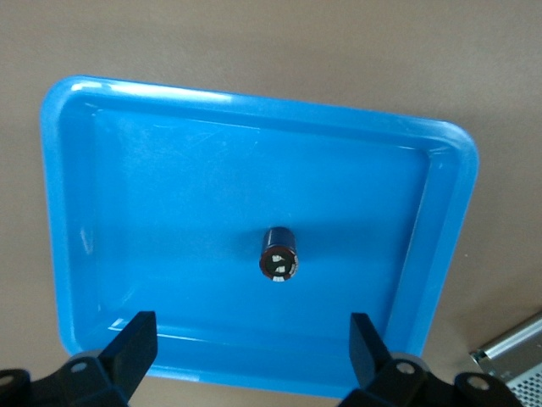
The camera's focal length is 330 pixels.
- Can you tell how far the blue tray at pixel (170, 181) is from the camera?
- Maybe 0.286 meters.
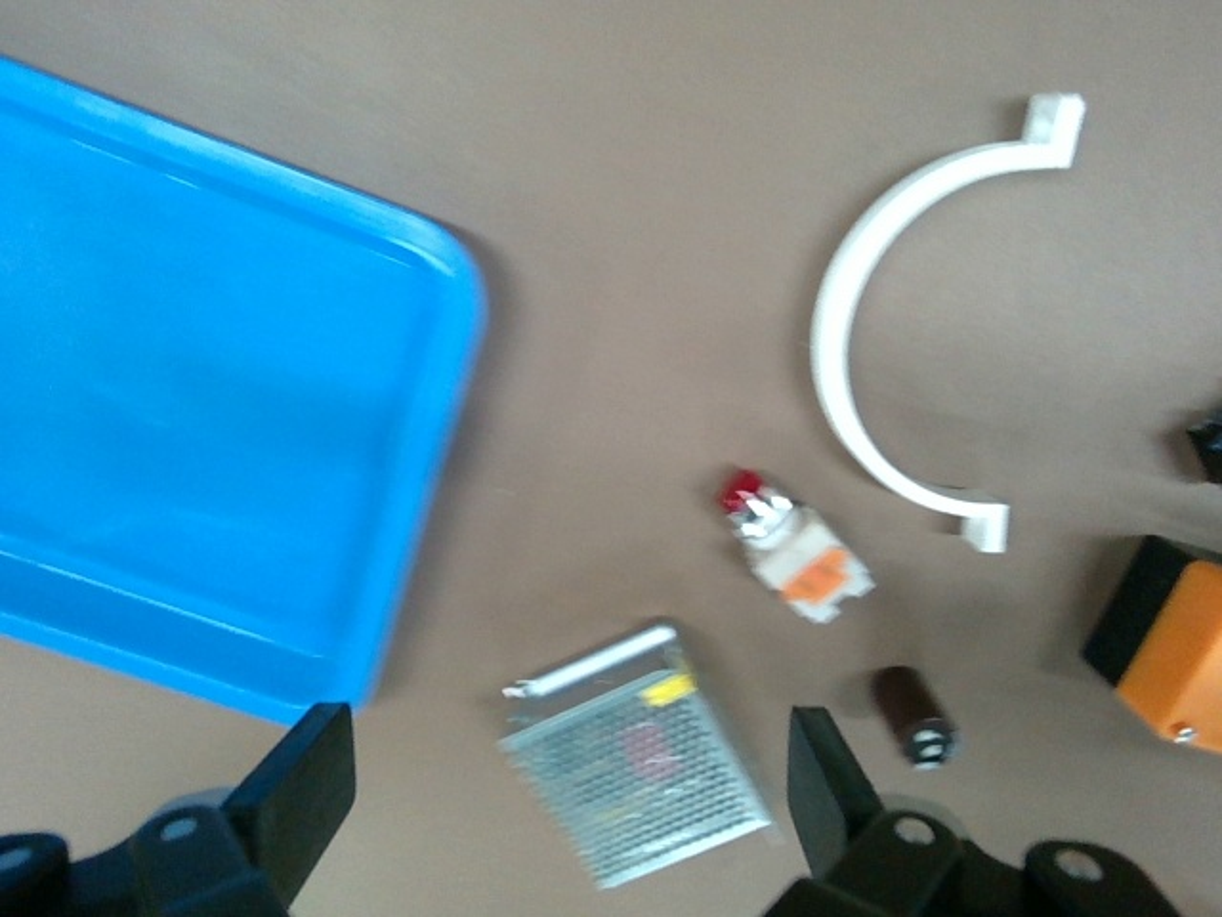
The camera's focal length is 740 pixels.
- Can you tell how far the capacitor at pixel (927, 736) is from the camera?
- Maybe 0.354 meters.
